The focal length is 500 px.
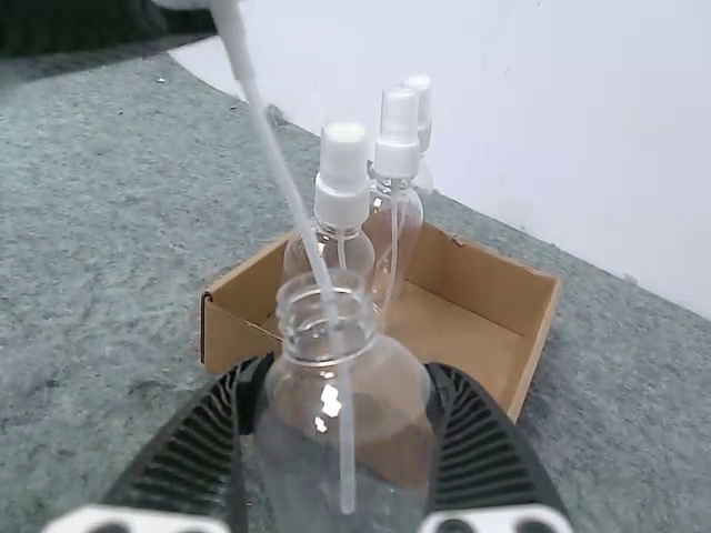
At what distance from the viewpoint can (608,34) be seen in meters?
0.371

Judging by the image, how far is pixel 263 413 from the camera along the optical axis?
114mm

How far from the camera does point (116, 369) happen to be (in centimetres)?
24.8

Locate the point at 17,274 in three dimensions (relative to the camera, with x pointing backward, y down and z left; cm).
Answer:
(-28.6, 0.4, 19.9)

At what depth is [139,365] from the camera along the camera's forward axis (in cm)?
25.2

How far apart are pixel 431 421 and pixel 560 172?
371 mm

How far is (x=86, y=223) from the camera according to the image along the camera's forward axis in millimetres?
338

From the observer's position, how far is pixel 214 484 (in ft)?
0.285

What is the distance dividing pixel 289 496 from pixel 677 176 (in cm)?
39.0

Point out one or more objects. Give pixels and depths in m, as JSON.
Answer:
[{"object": "brown cardboard box", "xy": [478, 301], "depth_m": 0.332}]

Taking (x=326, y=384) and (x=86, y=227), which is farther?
(x=86, y=227)

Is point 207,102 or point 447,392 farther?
point 207,102

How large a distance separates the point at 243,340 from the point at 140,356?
58mm

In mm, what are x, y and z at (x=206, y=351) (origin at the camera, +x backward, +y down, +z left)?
(-259, 43, 82)

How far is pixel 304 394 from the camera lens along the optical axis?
111 mm

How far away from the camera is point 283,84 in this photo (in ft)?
1.825

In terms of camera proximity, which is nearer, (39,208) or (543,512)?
(543,512)

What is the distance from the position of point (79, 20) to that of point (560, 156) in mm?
397
